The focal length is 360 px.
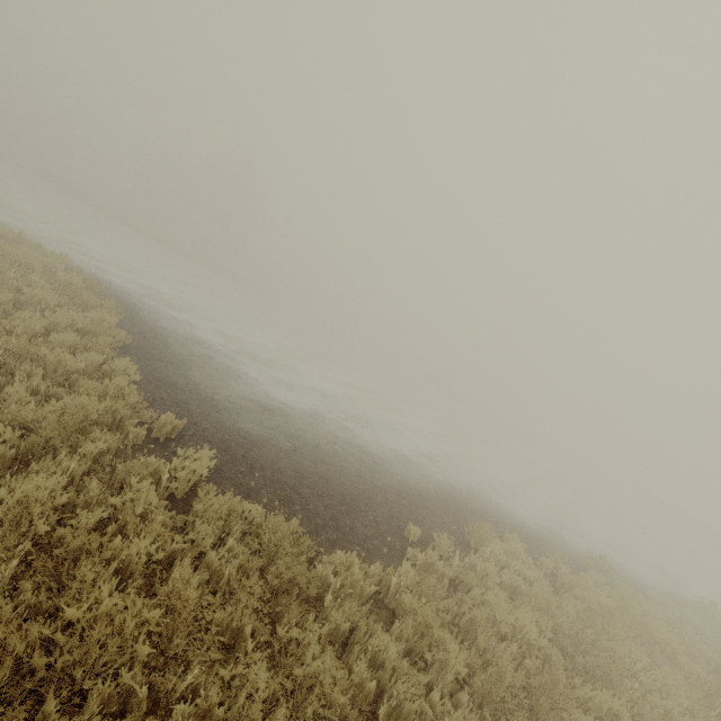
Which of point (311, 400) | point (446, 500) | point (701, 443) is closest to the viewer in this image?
point (446, 500)

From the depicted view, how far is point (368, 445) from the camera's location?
11836 mm

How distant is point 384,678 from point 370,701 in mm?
228

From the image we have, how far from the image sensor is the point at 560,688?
4613 millimetres

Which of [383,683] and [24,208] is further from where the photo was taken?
[24,208]

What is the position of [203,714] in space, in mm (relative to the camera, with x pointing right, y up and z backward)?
(-1225, -2762, -2811)

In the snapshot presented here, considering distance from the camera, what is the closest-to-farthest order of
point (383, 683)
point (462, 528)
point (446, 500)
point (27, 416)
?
point (383, 683) → point (27, 416) → point (462, 528) → point (446, 500)

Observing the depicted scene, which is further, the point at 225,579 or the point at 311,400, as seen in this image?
the point at 311,400

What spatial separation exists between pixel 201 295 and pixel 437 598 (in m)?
23.7

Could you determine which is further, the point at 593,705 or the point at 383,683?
the point at 593,705

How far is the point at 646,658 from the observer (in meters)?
6.90

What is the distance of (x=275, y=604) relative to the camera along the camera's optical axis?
4.06m

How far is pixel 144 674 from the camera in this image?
272 cm

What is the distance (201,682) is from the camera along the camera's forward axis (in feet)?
9.68

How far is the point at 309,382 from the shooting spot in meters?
16.3

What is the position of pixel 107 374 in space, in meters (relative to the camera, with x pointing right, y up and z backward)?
(-4.91, -0.27, -7.00)

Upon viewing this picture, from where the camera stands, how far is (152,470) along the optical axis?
469cm

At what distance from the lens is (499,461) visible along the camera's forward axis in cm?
2352
